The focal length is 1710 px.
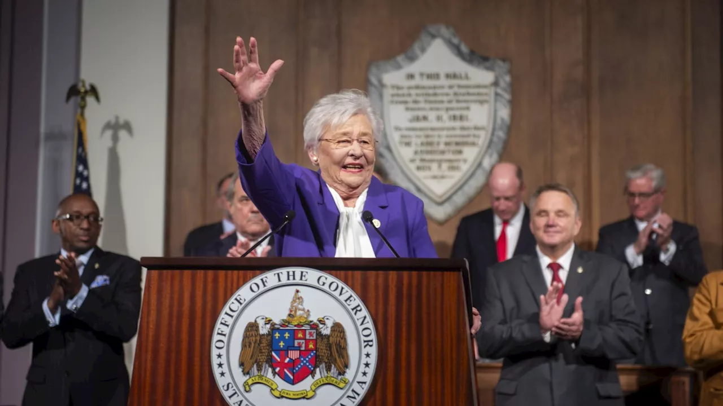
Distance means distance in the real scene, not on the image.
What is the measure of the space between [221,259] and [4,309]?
18.7ft

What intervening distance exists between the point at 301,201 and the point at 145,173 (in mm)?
7250

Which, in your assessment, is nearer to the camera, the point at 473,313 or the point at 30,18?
the point at 473,313

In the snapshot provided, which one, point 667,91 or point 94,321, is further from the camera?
point 667,91

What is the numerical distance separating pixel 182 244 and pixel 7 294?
1.28 metres

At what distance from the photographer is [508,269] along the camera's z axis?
801cm

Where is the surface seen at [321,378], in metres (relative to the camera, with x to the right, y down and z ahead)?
(-0.09, 0.38, 3.69)

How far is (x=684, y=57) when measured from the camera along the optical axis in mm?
11945

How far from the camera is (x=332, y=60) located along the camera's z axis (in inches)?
488

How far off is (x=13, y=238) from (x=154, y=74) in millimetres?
1590

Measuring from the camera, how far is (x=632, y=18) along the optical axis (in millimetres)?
12102

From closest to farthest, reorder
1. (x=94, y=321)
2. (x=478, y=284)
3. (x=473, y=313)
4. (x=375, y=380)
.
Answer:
(x=375, y=380)
(x=473, y=313)
(x=94, y=321)
(x=478, y=284)

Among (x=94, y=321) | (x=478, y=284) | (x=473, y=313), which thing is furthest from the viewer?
(x=478, y=284)

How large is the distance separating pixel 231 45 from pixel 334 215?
754 cm

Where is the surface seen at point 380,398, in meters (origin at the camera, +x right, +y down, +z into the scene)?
(0.04, 0.42, 3.71)

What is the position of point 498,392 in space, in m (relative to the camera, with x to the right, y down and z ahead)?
(0.60, 0.84, 7.54)

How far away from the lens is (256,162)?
15.6 feet

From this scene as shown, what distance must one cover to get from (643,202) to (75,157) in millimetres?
3641

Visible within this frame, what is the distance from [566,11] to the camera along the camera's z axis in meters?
12.2

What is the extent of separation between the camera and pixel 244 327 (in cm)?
374

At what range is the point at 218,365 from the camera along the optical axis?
373 cm

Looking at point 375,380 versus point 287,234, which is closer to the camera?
point 375,380

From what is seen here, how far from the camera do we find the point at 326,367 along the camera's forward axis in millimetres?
3699
